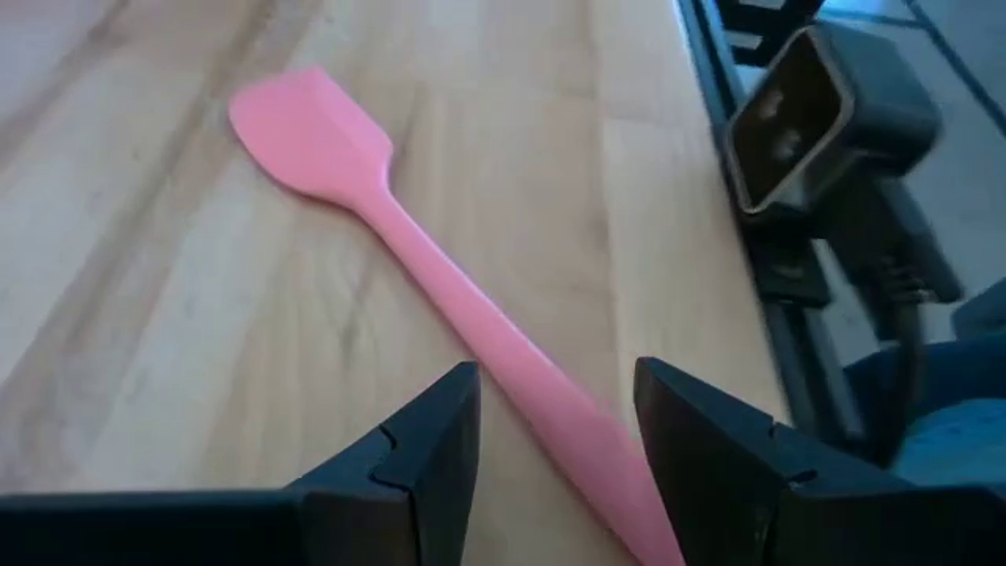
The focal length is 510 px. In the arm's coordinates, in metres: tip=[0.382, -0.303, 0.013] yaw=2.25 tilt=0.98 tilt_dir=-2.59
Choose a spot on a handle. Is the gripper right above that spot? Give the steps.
Handle: pixel (519, 370)
Spot straight below the gripper: (535, 408)
Gap right in the picture ≈ -0.004 m
Gap up in the picture ≈ 0.010 m
Picture right, in the arm's axes = (cos(yaw), sin(yaw)) = (cos(2.25), sin(2.25)) = (-0.628, 0.778)
Picture up, in the arm's axes = (-sin(yaw), cos(yaw)) = (-0.778, -0.628)
Move = gap right × picture right + gap up × picture up = -0.004 × (-0.628, 0.778) + 0.010 × (-0.778, -0.628) = (-0.005, -0.009) m
Goal = tip + move = (0.382, -0.303) + (-0.005, -0.009) = (0.377, -0.312) m
Distance to move = √((-0.005)² + (-0.009)²) = 0.010 m
Lined up (within 0.02 m)? 0.010 < 0.02, so yes
